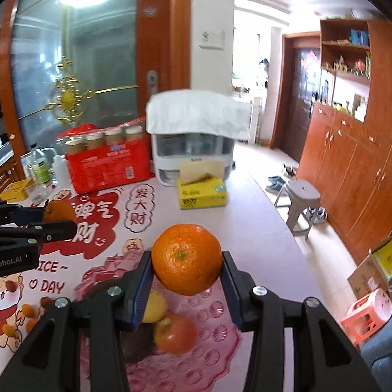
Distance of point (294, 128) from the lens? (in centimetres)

257.3 cm

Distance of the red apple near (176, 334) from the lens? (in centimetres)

20.8 cm

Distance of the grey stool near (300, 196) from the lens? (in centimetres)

116.0 cm

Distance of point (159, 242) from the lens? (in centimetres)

10.7 cm

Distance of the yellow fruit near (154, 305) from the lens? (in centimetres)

24.1 cm

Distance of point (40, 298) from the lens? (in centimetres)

25.2 cm

